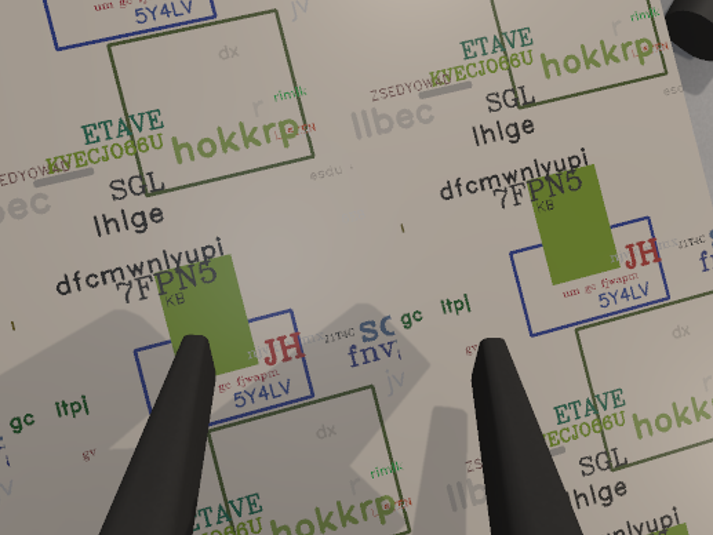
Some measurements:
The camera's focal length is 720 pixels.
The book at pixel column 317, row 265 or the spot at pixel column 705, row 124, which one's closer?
book at pixel column 317, row 265
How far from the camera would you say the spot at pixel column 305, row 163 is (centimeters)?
13.5
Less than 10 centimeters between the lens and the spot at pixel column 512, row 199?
nope
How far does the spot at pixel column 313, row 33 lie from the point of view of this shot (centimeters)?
13.7
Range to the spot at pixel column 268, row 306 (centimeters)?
13.3
